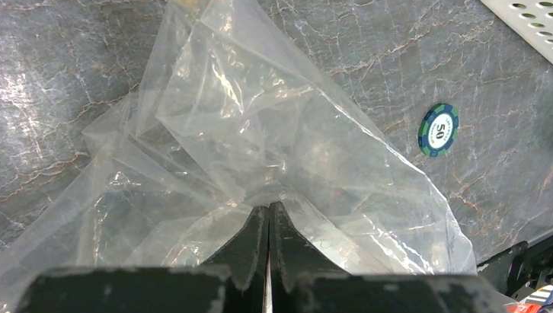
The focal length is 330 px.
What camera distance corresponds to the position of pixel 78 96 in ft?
0.436

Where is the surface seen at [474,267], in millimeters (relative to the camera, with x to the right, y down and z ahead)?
(207, 116, 338)

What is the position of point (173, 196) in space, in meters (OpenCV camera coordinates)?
(-0.051, 0.020, 0.163)

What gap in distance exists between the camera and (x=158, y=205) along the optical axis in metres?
0.161

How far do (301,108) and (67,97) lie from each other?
0.110 metres

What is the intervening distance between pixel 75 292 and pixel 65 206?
0.434 ft

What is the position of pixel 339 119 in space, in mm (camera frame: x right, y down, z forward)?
(37, -22, 198)

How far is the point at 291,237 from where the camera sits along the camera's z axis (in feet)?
0.327

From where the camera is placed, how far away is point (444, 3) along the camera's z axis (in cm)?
21.3

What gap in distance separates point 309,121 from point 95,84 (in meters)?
0.108

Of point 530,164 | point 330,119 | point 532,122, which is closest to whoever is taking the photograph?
point 330,119

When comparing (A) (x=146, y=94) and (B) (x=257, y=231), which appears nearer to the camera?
(B) (x=257, y=231)

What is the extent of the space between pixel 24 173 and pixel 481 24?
28.7cm

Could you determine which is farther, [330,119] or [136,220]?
[330,119]

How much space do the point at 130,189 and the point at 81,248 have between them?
0.035m

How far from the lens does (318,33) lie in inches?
6.96

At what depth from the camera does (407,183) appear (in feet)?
0.780

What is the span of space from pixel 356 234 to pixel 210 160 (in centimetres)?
11.4

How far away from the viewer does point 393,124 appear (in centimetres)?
22.3

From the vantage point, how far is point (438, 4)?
212 millimetres

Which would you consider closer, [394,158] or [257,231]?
[257,231]

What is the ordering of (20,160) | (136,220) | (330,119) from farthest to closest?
(330,119) → (136,220) → (20,160)

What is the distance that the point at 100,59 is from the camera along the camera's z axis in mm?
133
